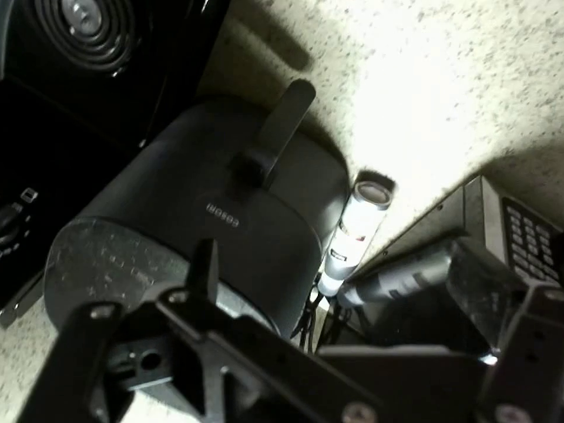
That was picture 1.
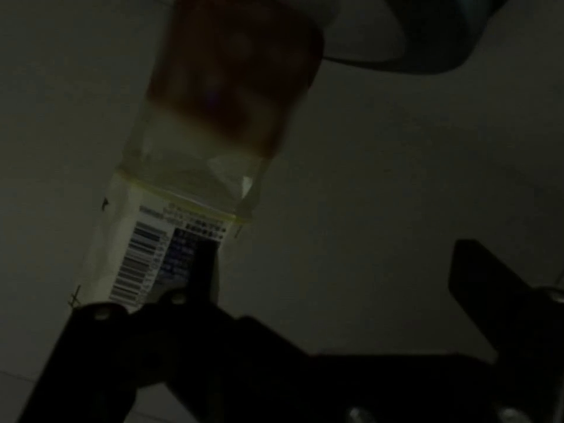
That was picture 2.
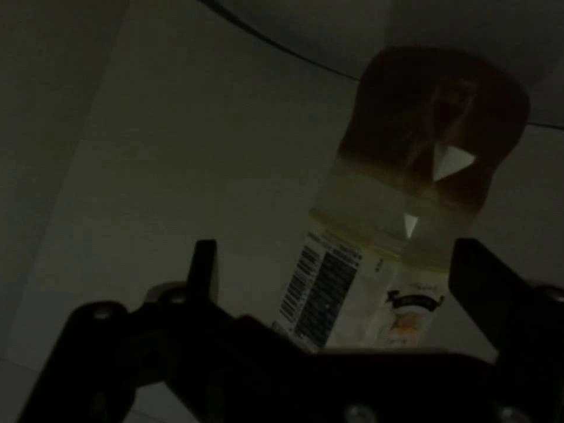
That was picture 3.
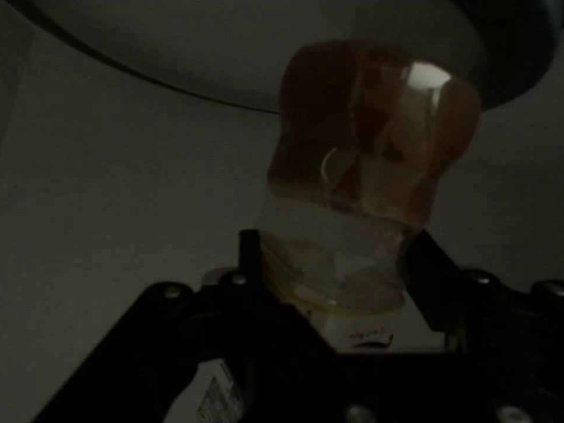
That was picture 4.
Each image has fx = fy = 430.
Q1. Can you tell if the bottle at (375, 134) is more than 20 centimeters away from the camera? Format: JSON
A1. {"value": false}

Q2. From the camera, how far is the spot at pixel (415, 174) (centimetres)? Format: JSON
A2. {"value_cm": 14.5}

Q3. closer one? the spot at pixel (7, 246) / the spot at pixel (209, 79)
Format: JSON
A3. {"value": "spot at pixel (209, 79)"}

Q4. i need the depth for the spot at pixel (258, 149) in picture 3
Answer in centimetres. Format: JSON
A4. {"value_cm": 34.7}

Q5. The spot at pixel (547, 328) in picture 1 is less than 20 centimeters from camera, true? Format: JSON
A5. {"value": true}

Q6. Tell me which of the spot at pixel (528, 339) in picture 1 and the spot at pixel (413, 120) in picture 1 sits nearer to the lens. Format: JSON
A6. {"value": "spot at pixel (528, 339) in picture 1"}

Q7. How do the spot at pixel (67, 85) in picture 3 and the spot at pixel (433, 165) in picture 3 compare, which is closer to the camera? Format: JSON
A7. {"value": "spot at pixel (433, 165) in picture 3"}

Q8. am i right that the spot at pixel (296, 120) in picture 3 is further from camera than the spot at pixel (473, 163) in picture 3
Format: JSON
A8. {"value": true}

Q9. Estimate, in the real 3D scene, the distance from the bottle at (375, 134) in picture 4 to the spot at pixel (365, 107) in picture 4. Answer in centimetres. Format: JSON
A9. {"value_cm": 0.9}

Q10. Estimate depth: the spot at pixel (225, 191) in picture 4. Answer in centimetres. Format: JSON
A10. {"value_cm": 36.4}

